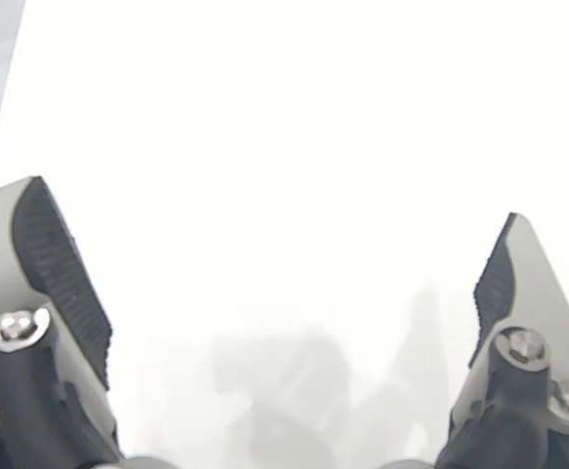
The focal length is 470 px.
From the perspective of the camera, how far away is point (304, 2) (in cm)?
28.8

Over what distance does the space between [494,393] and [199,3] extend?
302 millimetres

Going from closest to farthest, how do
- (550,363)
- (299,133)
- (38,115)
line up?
1. (550,363)
2. (299,133)
3. (38,115)

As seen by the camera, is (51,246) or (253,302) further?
(253,302)

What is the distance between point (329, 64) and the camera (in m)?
0.26

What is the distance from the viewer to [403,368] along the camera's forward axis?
0.601ft

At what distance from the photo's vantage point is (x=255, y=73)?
0.26m

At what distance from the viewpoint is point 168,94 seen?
0.26 m

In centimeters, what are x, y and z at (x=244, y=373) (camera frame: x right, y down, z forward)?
(-1.6, 5.5, 18.8)

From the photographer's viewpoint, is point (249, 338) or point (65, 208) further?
point (65, 208)

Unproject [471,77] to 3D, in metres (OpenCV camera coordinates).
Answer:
(0.100, -0.084, 0.243)

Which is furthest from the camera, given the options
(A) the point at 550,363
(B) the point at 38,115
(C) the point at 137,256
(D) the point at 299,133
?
(B) the point at 38,115

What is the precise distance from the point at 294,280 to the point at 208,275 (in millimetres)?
38

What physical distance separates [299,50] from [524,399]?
23.5 cm

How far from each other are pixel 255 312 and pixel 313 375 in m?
0.04

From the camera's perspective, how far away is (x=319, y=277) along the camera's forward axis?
0.665ft

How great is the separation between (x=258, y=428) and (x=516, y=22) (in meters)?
0.25

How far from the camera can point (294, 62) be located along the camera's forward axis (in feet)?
0.86

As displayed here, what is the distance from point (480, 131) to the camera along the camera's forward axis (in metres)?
0.23

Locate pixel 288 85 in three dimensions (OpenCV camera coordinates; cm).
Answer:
(0.3, -8.4, 25.6)

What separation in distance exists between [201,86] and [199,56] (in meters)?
0.03

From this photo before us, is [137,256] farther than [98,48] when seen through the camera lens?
No

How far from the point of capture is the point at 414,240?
0.675 feet
